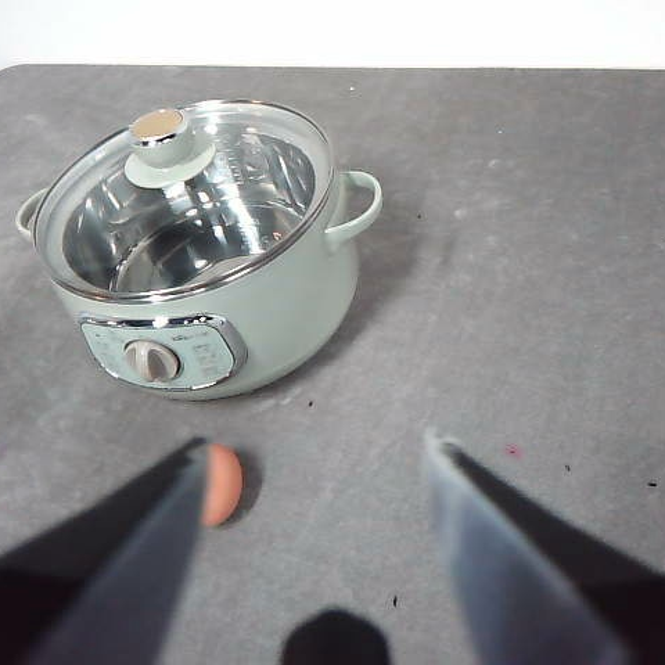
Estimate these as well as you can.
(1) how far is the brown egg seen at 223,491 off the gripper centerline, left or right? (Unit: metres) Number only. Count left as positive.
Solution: 0.071
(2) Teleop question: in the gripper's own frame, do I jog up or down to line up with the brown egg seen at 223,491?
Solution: down
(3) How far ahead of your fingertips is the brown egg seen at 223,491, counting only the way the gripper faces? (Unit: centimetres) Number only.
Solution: 24.4
